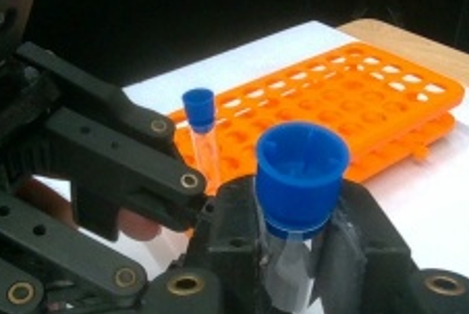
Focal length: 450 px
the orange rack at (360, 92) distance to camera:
35.4 centimeters
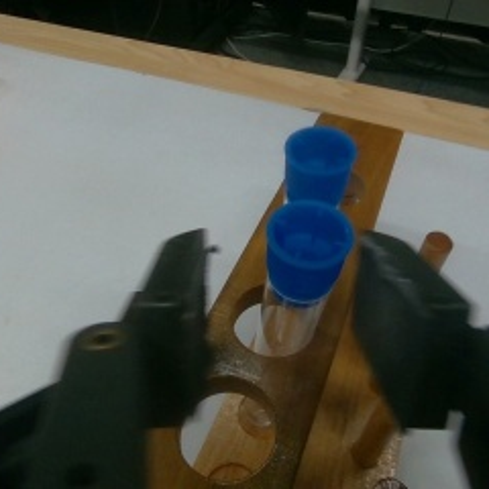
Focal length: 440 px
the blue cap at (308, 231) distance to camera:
7.6 centimeters
